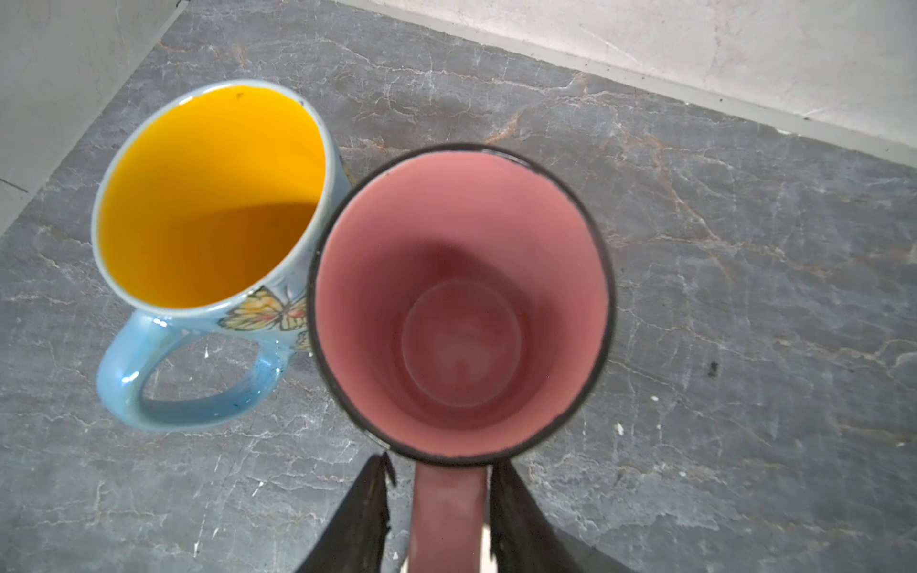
Would you agree or disagree with calling it a mistake to say the blue mug at (224, 185) is right of the gripper from the camera's view? agree
Answer true or false: in the wrist camera view, the gripper is to the left of the blue mug at (224, 185). false
